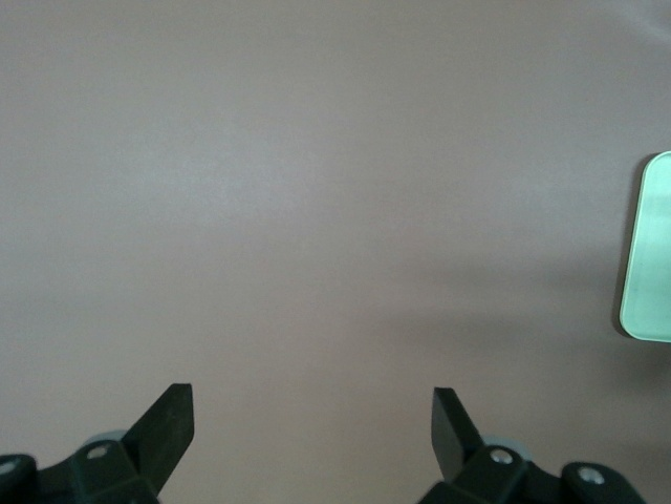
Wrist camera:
What is the depth value of point (632,158), in mm? A rough figure will do. Return JSON.
Answer:
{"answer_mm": 565}
Estimate how far from the lens the tray at (650,252) is. [mm] A rough figure will do. Return JSON.
Answer:
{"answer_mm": 571}
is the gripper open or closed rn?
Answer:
It's open, with the fingers spread well apart.
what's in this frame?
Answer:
A mostly bare greyish surface with a mint-green, round-cornered item cut off at the right edge and two black gripper fingers at the bottom.
